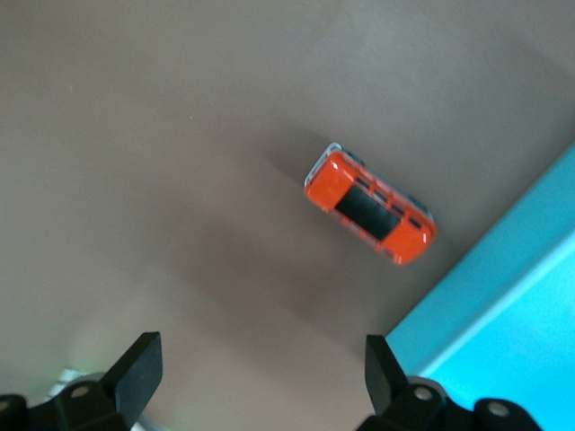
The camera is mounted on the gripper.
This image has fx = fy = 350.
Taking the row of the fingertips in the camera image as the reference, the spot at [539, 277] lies above it.
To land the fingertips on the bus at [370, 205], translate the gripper 78 millimetres to the right, 55 millimetres up and 126 millimetres forward.
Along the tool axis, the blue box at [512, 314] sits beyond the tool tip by 175 millimetres.
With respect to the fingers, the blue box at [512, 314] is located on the right.
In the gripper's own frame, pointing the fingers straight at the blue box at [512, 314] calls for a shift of 237 millimetres to the right and 60 millimetres down.
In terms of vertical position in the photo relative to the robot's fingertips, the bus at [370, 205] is further up.
